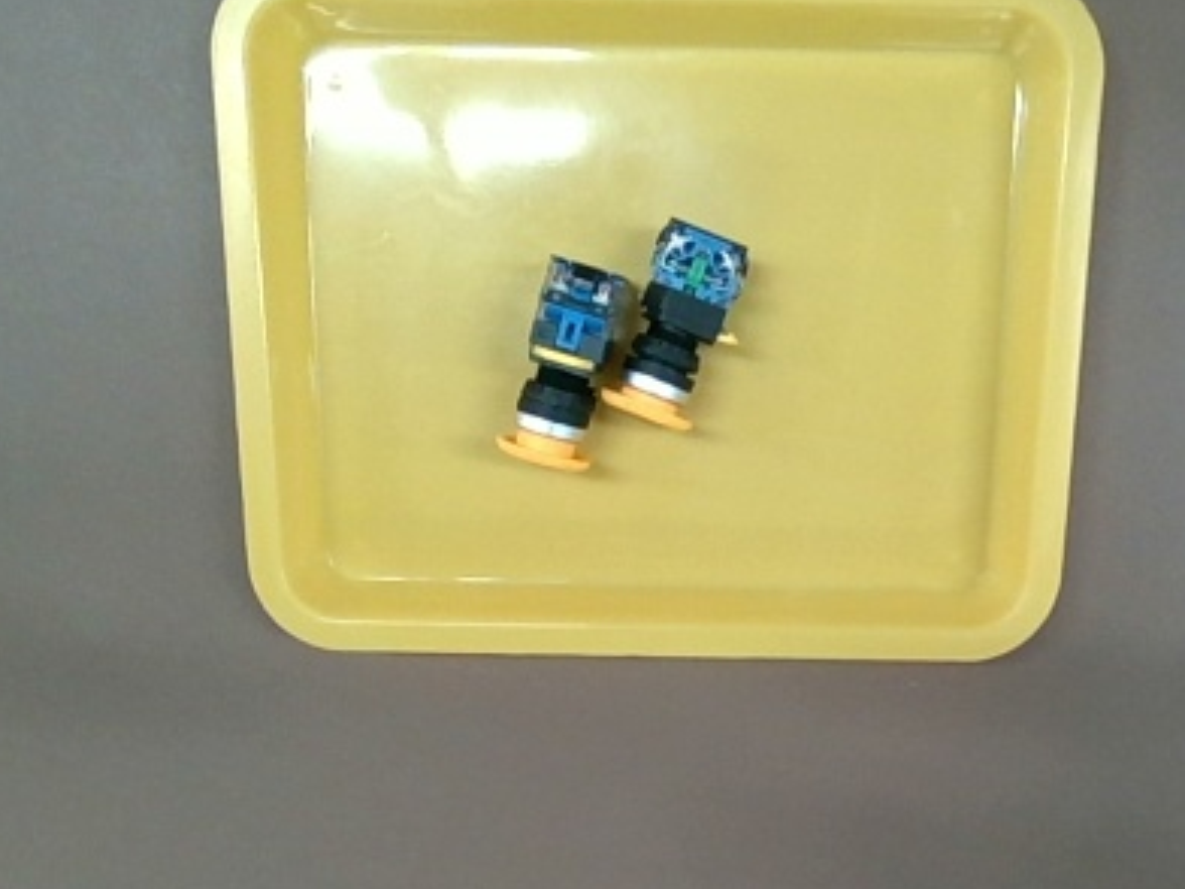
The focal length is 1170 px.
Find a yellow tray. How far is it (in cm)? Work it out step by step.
Position in the image: (953, 255)
Edge pixels: (229, 299), (1084, 315)
Span in the image = √((1084 − 229)² + (315 − 299)²) = 855 px
Real span ≈ 33.4 cm
Depth = focal length × real span ÷ span in the image = 1170 × 33.4 ÷ 855 = 45.7 cm
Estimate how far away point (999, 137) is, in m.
0.467
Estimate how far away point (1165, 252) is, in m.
0.475
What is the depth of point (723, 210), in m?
0.473
